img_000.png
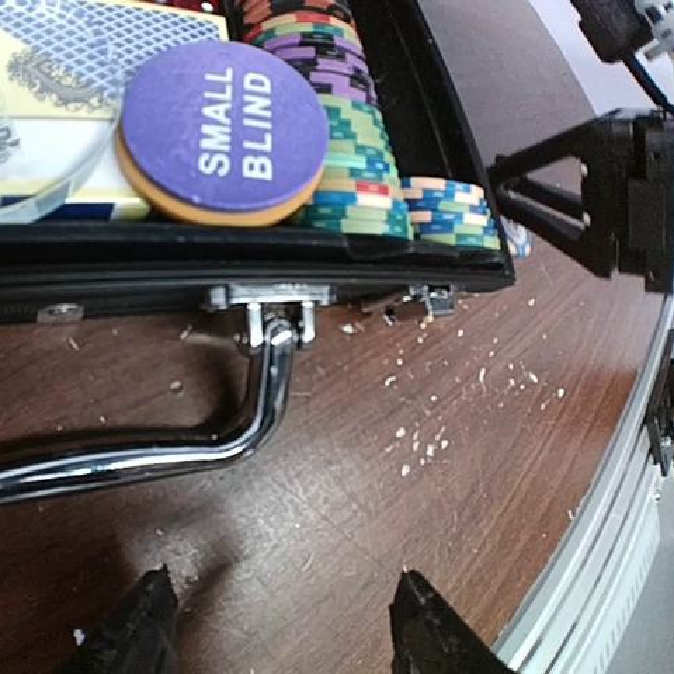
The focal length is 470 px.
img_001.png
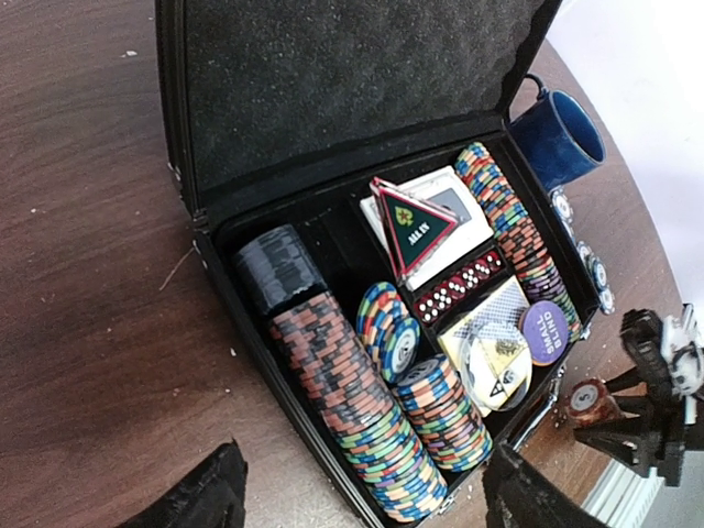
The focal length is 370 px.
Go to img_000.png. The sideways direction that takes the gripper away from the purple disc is right.
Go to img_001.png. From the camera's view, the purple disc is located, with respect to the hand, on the right.
